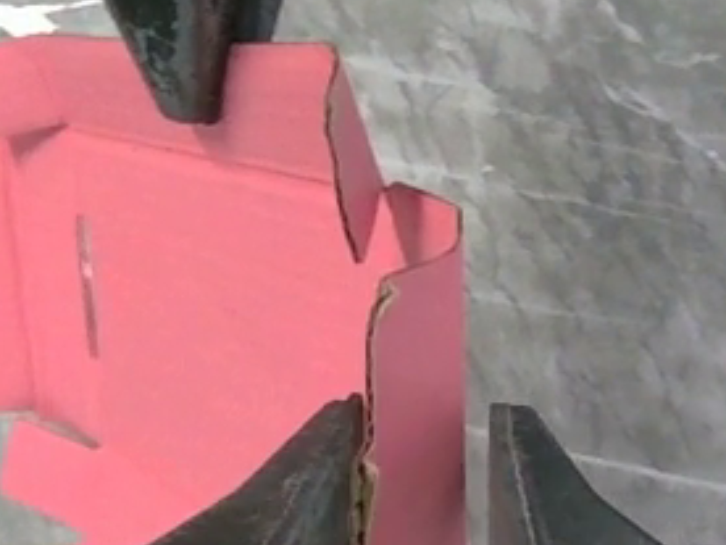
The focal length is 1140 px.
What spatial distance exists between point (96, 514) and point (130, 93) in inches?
4.21

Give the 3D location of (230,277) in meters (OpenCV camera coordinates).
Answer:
(-0.024, 0.001, 0.214)

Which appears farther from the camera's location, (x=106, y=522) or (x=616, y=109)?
(x=616, y=109)

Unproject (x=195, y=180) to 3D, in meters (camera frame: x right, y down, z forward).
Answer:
(-0.031, -0.017, 0.217)

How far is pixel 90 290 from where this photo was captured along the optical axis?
0.875 feet

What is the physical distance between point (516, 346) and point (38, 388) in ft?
0.440

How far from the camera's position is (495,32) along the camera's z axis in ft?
1.165

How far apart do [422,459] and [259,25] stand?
2.89 inches

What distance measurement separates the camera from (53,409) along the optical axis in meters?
0.297

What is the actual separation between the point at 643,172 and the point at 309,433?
237 mm

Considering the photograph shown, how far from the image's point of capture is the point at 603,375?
33.4cm

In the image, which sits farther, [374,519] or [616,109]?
[616,109]

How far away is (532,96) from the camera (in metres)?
0.351

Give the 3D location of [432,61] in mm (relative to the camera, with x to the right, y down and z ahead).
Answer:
(22, -65, 355)

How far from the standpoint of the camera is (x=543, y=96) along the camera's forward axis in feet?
1.150

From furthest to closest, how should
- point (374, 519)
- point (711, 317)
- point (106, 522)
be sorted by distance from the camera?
point (711, 317) > point (106, 522) > point (374, 519)

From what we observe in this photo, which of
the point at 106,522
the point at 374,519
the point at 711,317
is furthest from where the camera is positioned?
the point at 711,317

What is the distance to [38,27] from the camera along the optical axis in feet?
1.204

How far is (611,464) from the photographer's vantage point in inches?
12.95

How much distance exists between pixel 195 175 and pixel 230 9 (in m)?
0.050

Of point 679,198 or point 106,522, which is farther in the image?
point 679,198

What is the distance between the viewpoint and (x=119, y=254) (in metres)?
0.252
